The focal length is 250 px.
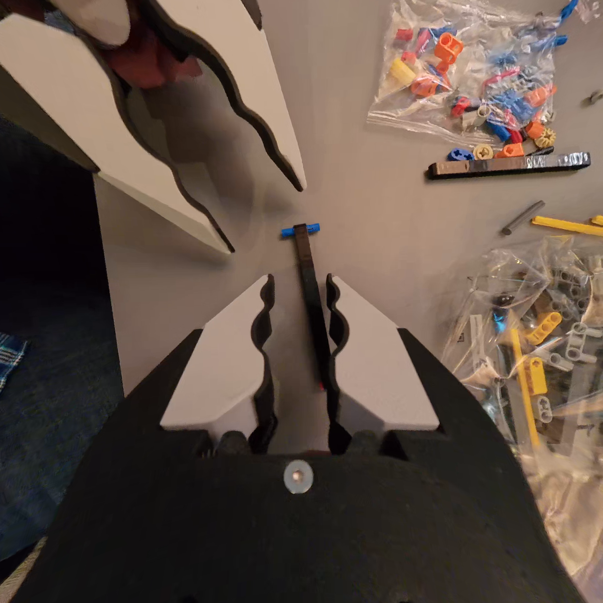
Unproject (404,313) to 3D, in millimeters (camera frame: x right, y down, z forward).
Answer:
(66, 8, 160)

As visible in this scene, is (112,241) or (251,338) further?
(112,241)

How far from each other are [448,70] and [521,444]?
9.54 inches

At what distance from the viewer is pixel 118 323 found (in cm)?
15.6

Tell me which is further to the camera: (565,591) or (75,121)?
(75,121)

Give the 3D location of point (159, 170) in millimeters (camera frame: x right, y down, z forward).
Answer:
(-60, -55, 107)

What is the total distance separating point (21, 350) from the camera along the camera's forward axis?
0.594ft

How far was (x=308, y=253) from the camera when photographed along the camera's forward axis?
156 millimetres

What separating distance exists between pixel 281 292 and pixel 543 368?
16.8cm

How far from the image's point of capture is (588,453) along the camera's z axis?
0.126 m

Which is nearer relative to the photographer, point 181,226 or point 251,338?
point 251,338

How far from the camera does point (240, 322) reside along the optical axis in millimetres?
95

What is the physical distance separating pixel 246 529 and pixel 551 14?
0.323m

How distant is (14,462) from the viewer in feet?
0.557

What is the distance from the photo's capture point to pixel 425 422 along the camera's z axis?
6.3 centimetres

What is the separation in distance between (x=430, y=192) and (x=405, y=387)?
14.4cm

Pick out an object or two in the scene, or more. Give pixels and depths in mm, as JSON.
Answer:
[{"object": "grey table", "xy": [375, 228], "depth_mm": 163}, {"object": "short black beam", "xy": [308, 293], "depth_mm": 156}, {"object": "blue pin", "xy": [313, 227], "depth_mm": 157}]

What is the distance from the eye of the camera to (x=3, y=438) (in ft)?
0.552
